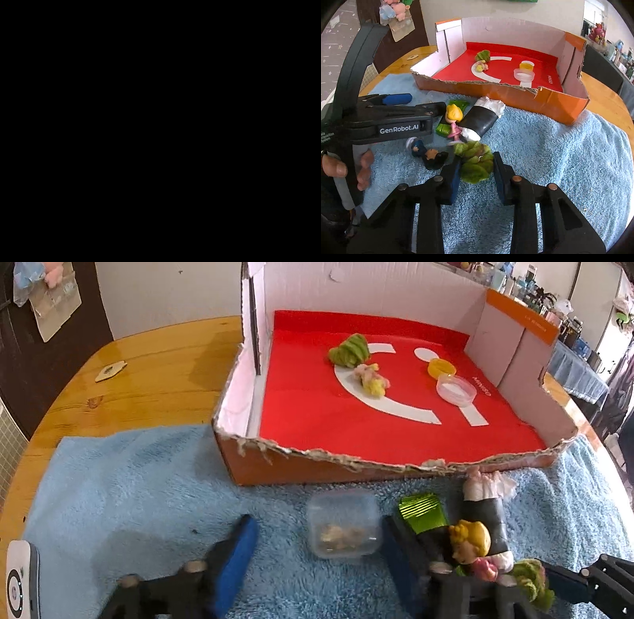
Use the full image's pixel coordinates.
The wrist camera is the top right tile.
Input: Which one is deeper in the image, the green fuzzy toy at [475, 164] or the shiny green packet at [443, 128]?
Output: The shiny green packet.
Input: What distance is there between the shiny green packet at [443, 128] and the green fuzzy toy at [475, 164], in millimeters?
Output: About 61 millimetres.
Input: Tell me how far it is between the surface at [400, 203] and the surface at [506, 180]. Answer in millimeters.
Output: About 72 millimetres.
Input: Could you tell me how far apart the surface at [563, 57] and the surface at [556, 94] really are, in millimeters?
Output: About 196 millimetres.
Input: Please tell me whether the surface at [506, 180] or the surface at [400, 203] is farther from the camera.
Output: The surface at [506, 180].
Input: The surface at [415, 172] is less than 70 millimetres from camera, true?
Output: No.
